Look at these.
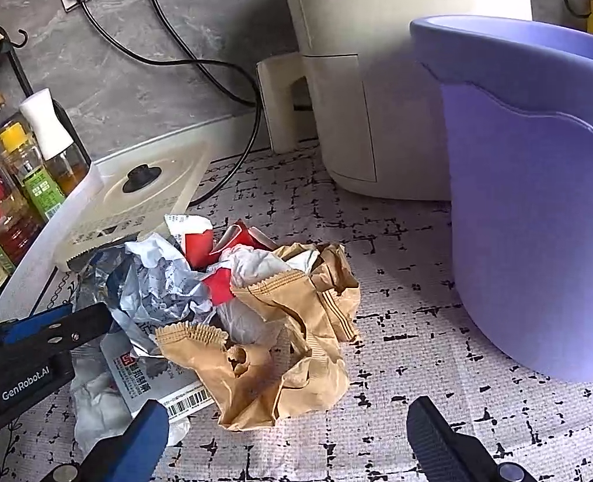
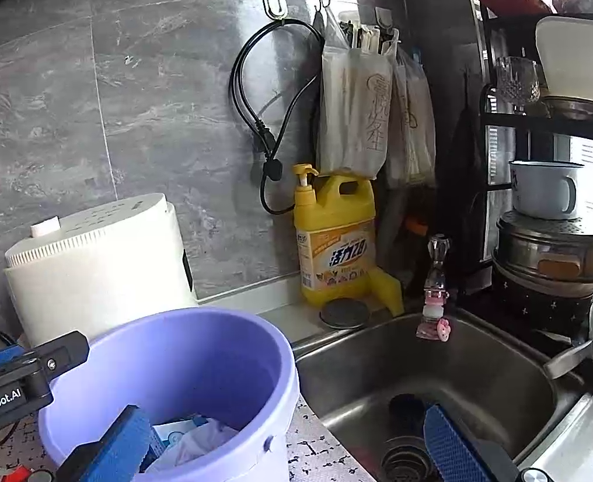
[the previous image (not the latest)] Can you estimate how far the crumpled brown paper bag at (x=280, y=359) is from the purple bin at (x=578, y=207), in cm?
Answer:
15.0 cm.
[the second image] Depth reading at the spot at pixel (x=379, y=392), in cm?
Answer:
56.6 cm.
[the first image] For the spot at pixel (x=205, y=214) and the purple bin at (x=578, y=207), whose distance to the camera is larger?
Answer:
The spot at pixel (x=205, y=214).
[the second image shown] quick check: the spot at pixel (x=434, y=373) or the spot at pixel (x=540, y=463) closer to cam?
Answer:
The spot at pixel (x=540, y=463).
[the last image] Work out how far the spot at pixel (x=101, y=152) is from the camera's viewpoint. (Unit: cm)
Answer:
47.2 cm.
